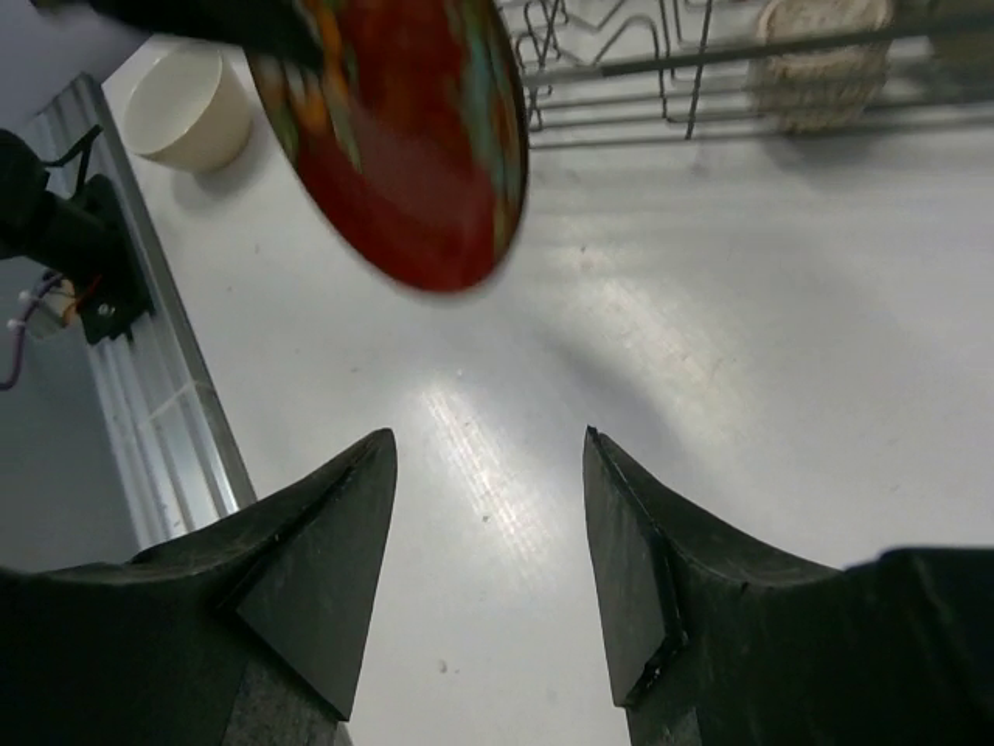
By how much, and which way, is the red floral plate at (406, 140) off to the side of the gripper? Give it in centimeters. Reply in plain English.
Around 3.4 centimetres left.
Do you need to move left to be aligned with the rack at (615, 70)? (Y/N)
N
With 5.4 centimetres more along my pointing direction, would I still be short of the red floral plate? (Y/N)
Y
